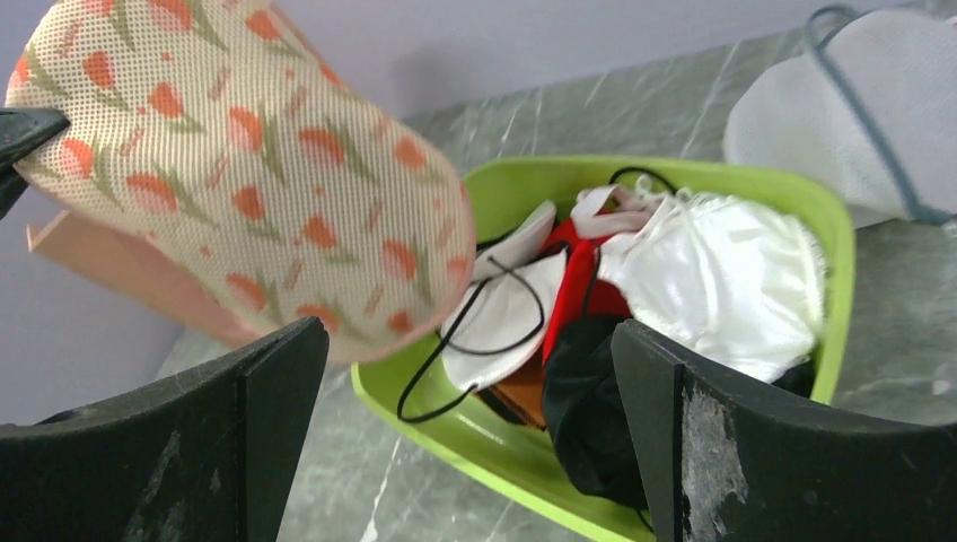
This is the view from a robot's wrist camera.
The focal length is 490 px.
**Question:** Is the gripper's horizontal pixel coordinate larger or smaller than the white wad at (722, 271)'s, when x is measured from the right edge of the camera image?
**Answer:** Larger.

**Question:** If the camera pans left, does the white wad at (722, 271) leave the frame earlier or later than whatever is at the centre right now?
**Answer:** Earlier.

